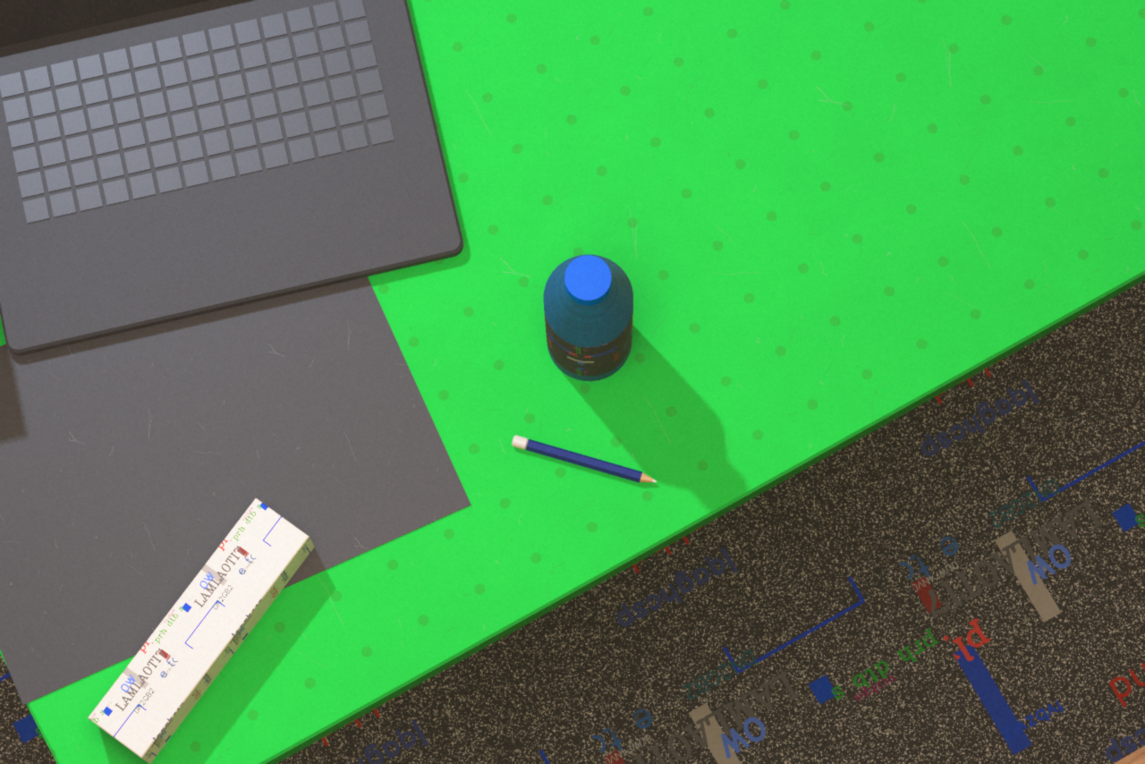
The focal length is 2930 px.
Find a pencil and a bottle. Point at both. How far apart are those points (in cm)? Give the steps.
Pencil: pixel (580, 460), depth: about 200.6 cm
Bottle: pixel (589, 317), depth: about 190.1 cm
Difference across the image: about 9.6 cm
Depth difference = 200.6 - 190.1 = 10.5 cm
Total distance = sqrt(difference across the image^2 + depth difference^2) = sqrt(9.6^2 + 10.5^2) = 14.2 cm
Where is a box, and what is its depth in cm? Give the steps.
Position in the image: (202, 631)
Edge pixels: (119, 740), (285, 520)
Apparent size = sqrt((285 - 119)^2 + (740 - 520)^2) = 276 px
True size: about 18.2 cm
Distance = focal length * true size / apparent size = 2930 * 18.2 / 276 = 193.2 cm
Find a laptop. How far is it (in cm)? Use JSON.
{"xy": [207, 158], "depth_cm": 205.5}
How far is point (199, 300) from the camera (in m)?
2.030
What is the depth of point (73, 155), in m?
2.055
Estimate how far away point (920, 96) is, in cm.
207.3
